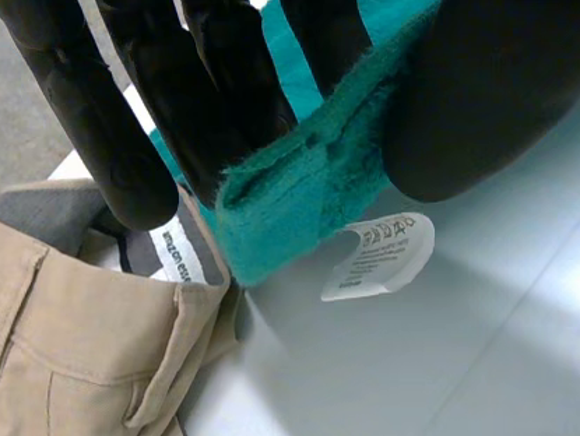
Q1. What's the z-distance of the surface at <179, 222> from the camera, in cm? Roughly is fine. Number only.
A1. 26

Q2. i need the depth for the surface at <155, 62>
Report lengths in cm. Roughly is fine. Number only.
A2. 12

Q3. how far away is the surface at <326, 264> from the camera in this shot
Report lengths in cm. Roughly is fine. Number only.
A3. 22

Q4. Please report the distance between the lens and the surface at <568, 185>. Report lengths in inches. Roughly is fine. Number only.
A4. 7

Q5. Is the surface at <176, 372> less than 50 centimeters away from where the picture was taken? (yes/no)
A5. Yes.

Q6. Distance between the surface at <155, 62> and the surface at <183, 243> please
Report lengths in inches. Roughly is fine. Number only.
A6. 6

